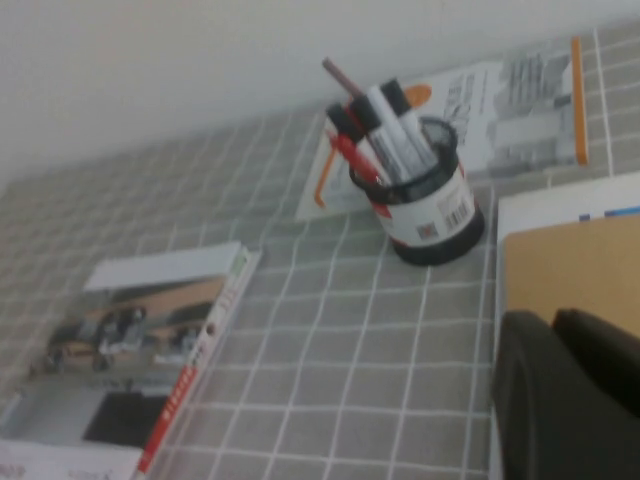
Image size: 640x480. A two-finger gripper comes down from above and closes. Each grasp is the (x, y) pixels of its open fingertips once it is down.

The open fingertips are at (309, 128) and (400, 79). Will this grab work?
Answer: No

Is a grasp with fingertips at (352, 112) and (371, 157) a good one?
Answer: Yes

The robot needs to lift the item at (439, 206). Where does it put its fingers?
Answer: [[323, 152], [419, 97]]

